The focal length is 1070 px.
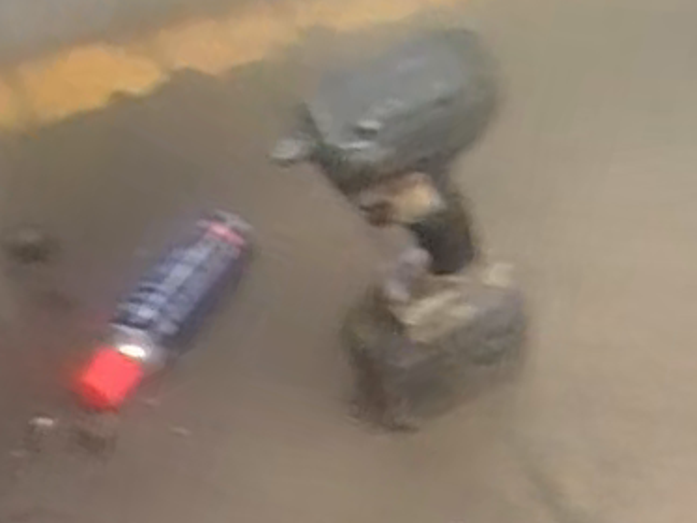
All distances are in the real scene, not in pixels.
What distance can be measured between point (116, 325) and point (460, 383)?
0.866 ft

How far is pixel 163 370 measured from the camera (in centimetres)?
82.6

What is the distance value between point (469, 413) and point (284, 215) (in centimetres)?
45.0

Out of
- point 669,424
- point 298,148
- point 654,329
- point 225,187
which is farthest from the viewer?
point 225,187

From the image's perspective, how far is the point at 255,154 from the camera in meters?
1.174

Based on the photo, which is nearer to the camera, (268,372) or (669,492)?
(669,492)

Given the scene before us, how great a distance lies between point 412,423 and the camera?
76.1 cm

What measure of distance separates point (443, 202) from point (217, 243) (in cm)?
25.7

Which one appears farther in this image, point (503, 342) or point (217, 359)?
point (217, 359)

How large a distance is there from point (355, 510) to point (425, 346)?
12.3 cm

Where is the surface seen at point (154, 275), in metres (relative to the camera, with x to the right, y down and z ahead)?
(-0.157, 0.011, 0.873)

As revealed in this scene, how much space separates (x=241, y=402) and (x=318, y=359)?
6.7 centimetres

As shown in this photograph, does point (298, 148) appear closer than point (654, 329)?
Yes

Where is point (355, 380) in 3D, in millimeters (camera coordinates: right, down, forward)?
(5, 86, 777)

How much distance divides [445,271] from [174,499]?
0.251m

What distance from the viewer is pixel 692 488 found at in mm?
689

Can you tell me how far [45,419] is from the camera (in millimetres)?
796

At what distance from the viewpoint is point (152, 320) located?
833 millimetres

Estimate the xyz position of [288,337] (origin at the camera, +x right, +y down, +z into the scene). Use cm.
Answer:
(-4.6, 5.9, 83.4)

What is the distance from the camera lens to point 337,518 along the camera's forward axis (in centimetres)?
73.8

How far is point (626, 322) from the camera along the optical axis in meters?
0.815

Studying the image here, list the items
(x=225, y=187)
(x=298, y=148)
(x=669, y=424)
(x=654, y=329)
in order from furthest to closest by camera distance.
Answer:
(x=225, y=187), (x=654, y=329), (x=669, y=424), (x=298, y=148)

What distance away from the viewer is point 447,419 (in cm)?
75.7
